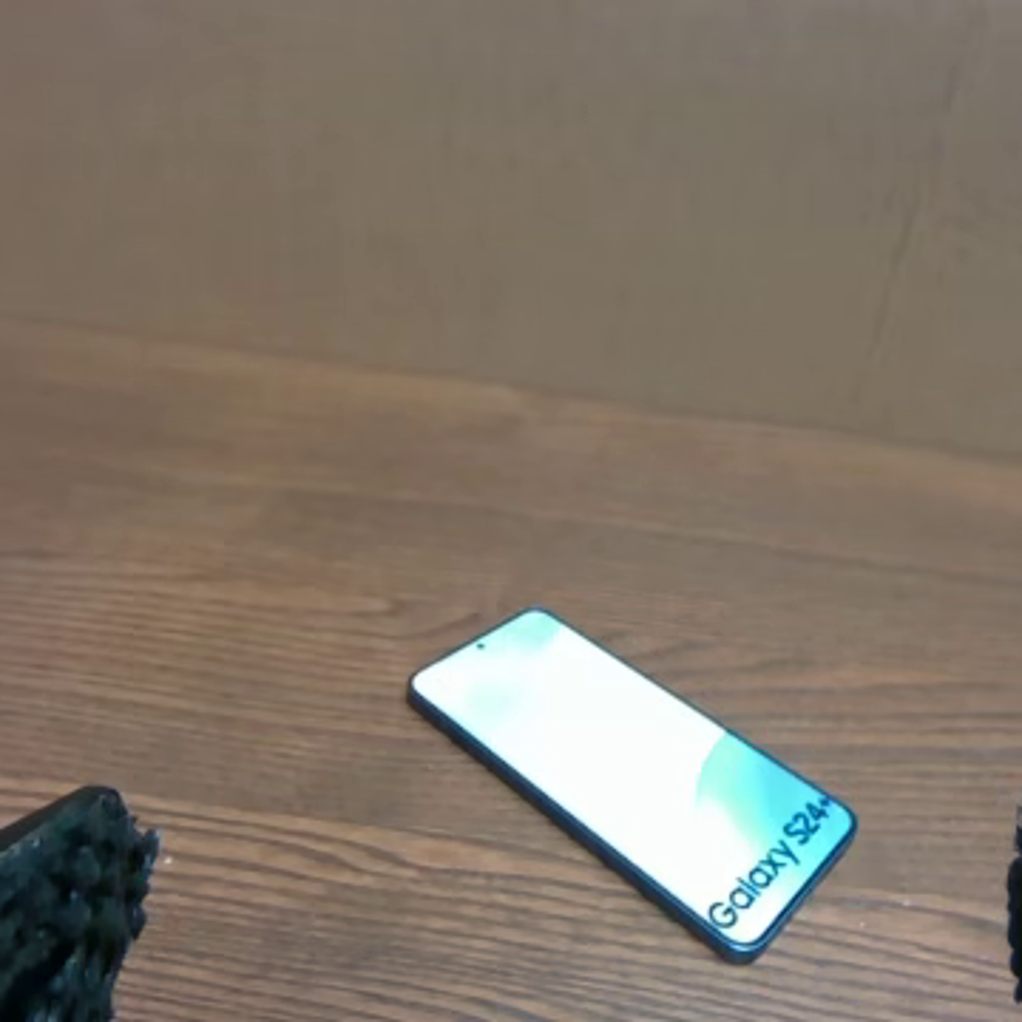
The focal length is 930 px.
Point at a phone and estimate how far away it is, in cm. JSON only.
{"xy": [665, 793], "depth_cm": 31.5}
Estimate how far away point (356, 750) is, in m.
0.33
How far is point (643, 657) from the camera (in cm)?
39.1
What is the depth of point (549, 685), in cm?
35.6
